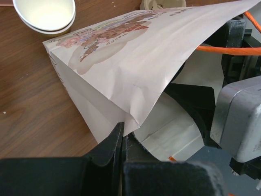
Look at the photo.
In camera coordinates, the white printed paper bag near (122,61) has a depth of 14 cm.
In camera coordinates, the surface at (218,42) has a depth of 14 cm.
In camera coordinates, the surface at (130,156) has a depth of 8 cm.
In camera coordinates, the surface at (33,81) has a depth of 33 cm.
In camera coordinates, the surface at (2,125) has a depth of 31 cm.
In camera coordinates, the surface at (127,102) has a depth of 12 cm.
